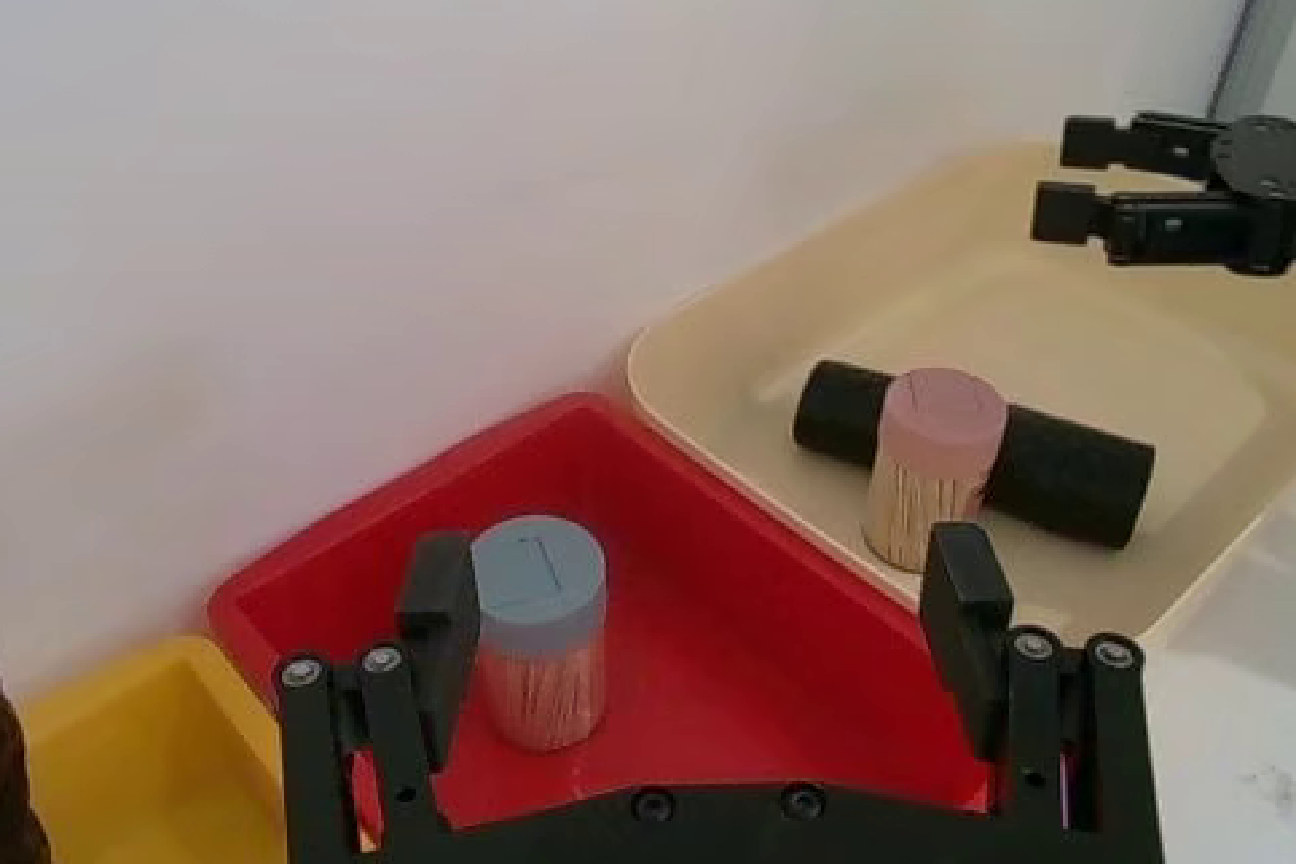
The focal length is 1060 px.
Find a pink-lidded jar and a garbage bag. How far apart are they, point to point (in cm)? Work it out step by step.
Pink-lidded jar: at (929, 460), depth: about 45.5 cm
Garbage bag: at (1069, 476), depth: about 48.9 cm
Gap across the image: about 7.4 cm
Depth gap = 48.9 - 45.5 = 3.4 cm
Straight-line distance = sqrt(gap across the image^2 + depth gap^2) = sqrt(7.4^2 + 3.4^2) = 8.1 cm
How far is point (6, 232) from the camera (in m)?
0.271
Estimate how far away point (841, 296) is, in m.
0.590
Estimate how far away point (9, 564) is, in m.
0.313
